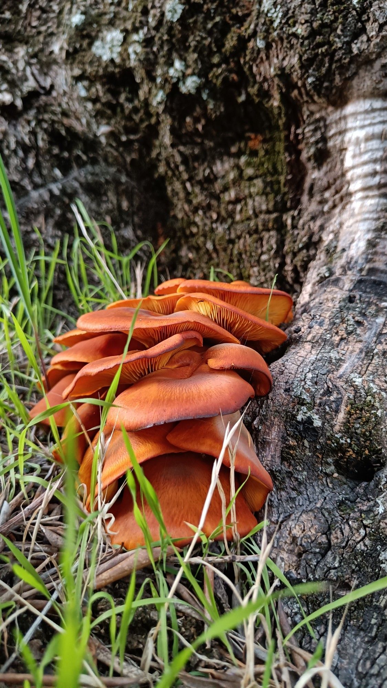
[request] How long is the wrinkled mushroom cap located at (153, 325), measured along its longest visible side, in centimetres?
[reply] I make the wrinkled mushroom cap located at (153, 325) about 9.6 cm.
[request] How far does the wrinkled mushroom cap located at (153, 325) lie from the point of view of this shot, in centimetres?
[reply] About 27.3 cm.
